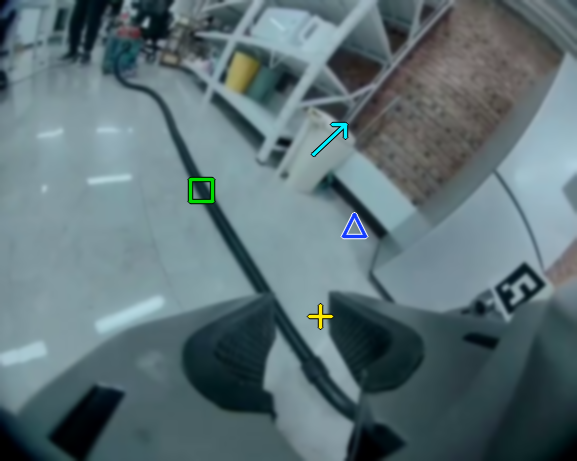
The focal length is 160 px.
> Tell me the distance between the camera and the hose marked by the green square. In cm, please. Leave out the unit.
47.9
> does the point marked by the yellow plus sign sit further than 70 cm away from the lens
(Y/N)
N
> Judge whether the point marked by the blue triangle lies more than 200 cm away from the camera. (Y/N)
N
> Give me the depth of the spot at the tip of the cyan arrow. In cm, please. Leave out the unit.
99.7
